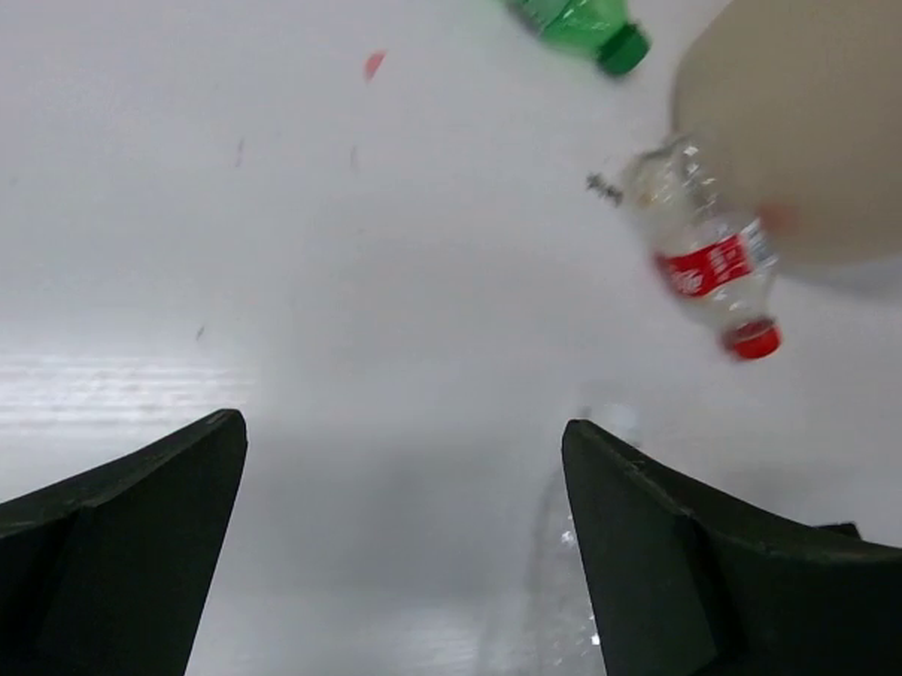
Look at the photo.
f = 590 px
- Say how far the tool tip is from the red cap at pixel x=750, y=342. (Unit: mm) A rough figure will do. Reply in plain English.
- Straight-line range from the fingertips to the red cap at pixel x=750, y=342: 331 mm.
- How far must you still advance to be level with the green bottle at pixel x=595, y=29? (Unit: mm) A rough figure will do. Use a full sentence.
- The along-axis distance from the fingertips to the green bottle at pixel x=595, y=29 works out to 328 mm.
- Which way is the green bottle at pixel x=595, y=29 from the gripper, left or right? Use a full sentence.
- Relative to the gripper, the green bottle at pixel x=595, y=29 is on the right.
